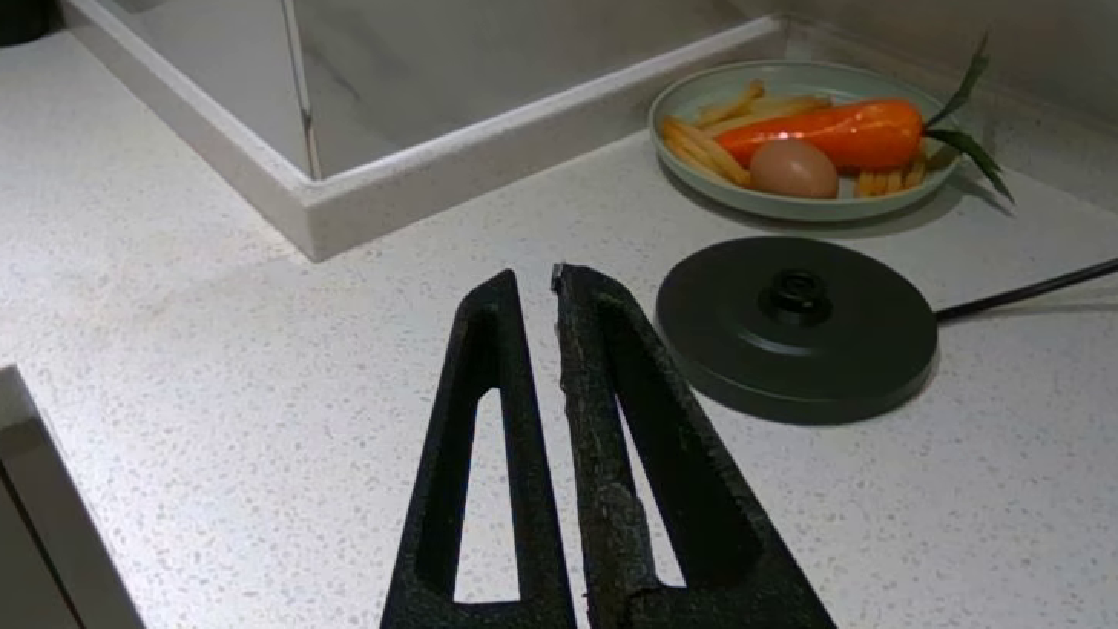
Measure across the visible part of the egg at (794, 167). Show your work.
Real span: about 4.9 cm
Opposite edges: (752, 162), (837, 173)
Span in pixels = sqrt((837 - 752)^2 + (173 - 162)^2) = 86 px
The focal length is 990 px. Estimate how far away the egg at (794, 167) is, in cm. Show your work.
Depth = focal length * real span / span in pixels = 990 * 4.9 / 86 = 56.4 cm
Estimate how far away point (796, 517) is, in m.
0.42
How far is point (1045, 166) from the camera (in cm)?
61.9
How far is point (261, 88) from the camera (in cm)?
58.5
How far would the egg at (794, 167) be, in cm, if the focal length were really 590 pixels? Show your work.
Depth = focal length * real span / span in pixels = 590 * 4.9 / 86 = 33.6 cm
